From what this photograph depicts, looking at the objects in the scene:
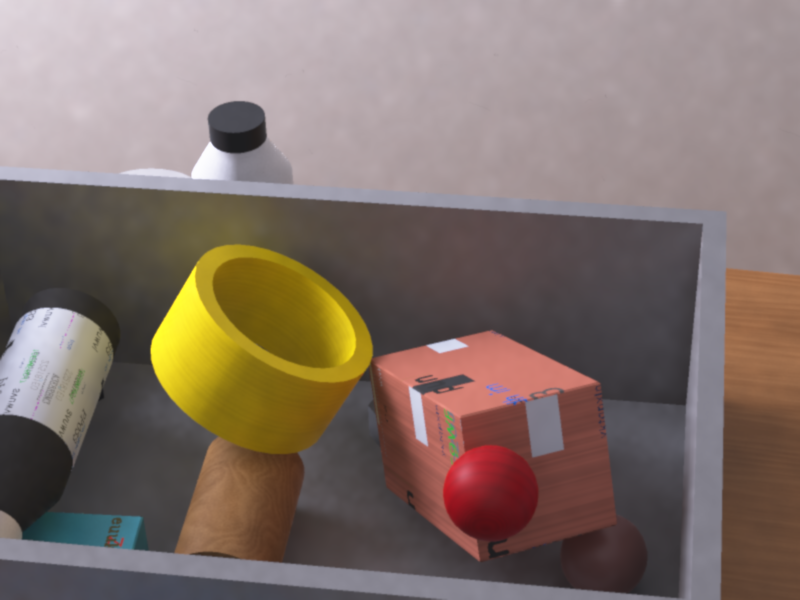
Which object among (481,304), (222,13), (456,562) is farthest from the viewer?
(222,13)

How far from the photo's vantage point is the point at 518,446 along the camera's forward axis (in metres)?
0.795

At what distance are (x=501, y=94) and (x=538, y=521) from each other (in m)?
0.584

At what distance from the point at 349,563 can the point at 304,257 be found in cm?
15.7

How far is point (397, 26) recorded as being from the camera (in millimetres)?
1317

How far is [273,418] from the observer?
85.2 centimetres

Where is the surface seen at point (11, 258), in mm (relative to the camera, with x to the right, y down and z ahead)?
(-201, -21, 958)

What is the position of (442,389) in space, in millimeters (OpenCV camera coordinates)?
(19, 40, 826)

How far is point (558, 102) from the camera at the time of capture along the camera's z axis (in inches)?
52.38

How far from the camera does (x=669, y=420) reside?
946 mm

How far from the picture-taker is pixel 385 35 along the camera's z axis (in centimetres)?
132.4

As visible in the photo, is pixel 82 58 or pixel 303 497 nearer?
pixel 303 497

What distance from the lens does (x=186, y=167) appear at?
4.710ft

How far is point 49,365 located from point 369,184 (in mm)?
571

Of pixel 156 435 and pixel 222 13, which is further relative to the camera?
pixel 222 13

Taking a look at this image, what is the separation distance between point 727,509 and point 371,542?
17.4 cm

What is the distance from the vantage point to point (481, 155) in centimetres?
137.3
